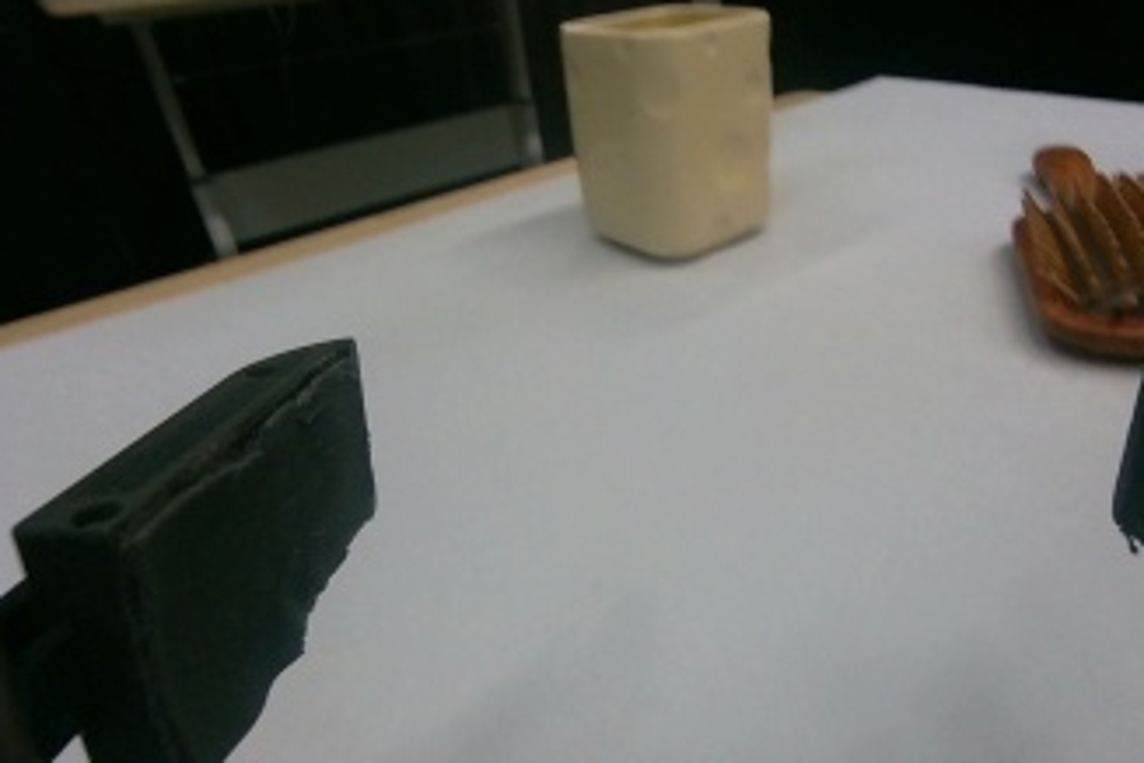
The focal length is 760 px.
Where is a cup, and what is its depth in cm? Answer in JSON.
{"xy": [666, 131], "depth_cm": 35.1}
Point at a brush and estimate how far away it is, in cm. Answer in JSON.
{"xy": [1142, 264], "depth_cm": 28.4}
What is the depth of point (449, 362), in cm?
31.8
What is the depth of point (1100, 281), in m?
0.283
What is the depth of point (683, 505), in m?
0.230
